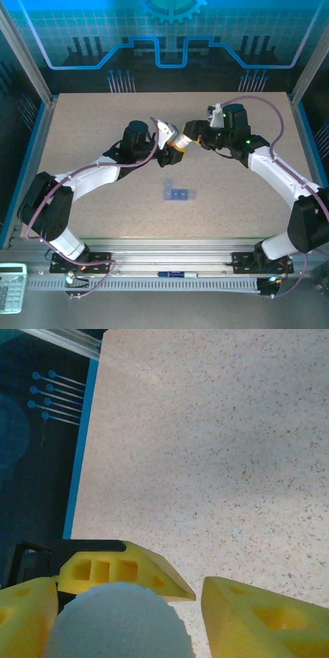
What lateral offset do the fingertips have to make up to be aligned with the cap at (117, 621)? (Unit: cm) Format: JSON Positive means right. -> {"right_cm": -0.3}
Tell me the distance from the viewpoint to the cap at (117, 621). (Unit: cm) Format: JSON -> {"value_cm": 7.8}
